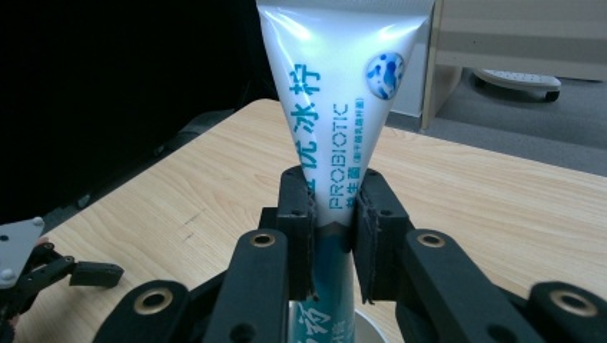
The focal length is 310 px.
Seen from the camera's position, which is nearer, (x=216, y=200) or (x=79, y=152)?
(x=216, y=200)

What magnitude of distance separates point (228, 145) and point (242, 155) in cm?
4.1

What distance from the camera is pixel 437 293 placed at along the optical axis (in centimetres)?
5.6

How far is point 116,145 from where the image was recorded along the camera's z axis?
4.037ft

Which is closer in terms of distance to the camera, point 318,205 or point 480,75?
point 318,205

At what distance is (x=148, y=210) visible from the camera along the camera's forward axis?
38.6 cm

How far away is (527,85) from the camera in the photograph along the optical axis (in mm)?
1453

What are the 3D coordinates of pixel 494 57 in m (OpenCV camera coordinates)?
(0.697, -0.413, 1.124)

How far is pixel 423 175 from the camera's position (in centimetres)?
37.2

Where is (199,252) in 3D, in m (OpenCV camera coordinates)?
(-0.108, 0.085, 0.326)

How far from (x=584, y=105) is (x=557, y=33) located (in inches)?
25.53

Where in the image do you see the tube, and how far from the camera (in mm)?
(342,135), 80 mm

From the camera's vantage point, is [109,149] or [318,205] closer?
[318,205]

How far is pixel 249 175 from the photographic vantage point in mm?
416

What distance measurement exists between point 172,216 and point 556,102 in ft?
5.826

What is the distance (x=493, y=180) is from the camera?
0.350 m

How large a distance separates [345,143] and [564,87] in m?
2.005

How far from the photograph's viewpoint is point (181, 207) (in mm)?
383
